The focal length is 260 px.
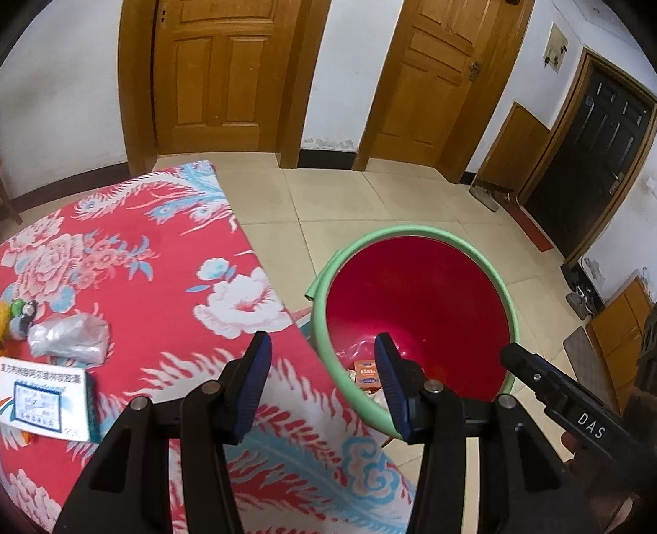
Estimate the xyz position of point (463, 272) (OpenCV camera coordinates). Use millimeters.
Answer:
(182, 7, 313)

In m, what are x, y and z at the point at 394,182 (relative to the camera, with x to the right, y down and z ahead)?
(0.424, -0.546, 1.565)

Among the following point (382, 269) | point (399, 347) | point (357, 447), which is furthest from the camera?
point (399, 347)

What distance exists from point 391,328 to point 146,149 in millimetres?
1532

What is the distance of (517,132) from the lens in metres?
1.480

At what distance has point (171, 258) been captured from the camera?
0.627ft

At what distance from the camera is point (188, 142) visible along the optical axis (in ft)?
4.167

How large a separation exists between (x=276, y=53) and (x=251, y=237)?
102.9 centimetres

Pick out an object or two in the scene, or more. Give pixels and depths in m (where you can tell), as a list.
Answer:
- crumpled silvery plastic bag [68,339]
- flowered red bench [170,263]: 0.187 m

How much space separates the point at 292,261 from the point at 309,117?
79.5 cm

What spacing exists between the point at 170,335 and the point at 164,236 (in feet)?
0.342

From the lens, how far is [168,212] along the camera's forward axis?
0.739 ft

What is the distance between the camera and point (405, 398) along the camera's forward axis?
7.4cm

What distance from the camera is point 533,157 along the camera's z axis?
67.27 inches

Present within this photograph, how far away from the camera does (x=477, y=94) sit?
1341mm

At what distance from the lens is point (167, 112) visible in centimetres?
108.8

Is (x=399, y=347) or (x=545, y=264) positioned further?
(x=545, y=264)

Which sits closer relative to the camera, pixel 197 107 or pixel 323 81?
pixel 323 81
